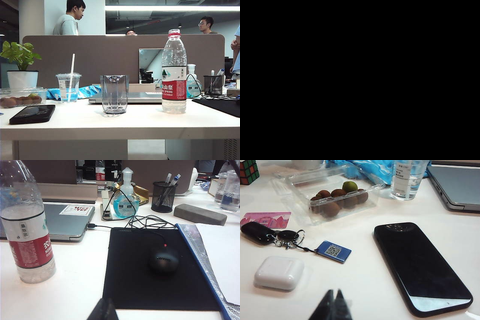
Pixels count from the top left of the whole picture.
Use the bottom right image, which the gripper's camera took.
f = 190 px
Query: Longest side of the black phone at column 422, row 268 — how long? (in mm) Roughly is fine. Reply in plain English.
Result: around 163 millimetres
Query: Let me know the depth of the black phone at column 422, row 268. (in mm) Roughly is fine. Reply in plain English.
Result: Close to 267 millimetres.
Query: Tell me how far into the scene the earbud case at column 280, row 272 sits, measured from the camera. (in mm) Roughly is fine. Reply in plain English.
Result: 240 millimetres from the camera.
